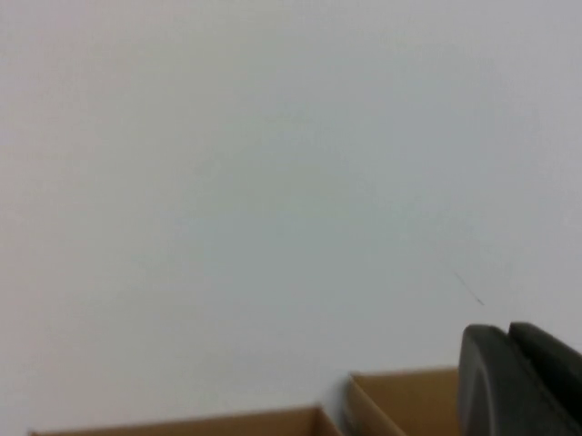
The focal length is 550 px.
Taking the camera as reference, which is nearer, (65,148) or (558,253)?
(65,148)

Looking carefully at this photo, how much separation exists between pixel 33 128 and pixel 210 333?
0.25 m

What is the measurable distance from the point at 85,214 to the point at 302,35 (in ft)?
0.87

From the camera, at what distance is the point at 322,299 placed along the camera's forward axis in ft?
1.90

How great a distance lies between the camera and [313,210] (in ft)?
1.84

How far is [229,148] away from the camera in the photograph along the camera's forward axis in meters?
0.53

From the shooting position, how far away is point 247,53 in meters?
0.52

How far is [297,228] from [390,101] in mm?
161

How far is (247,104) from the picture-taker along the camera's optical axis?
0.53m

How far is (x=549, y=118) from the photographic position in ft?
2.02

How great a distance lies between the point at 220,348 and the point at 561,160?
1.419 feet

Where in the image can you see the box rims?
(410,404)

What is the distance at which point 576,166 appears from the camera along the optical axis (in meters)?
0.63

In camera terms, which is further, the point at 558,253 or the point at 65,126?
the point at 558,253

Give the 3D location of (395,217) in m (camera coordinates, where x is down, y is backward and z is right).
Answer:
(-0.009, -0.585, 0.114)

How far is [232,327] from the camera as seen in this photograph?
558 mm

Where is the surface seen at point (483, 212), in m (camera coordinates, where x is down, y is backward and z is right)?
(-0.015, -0.611, 0.217)
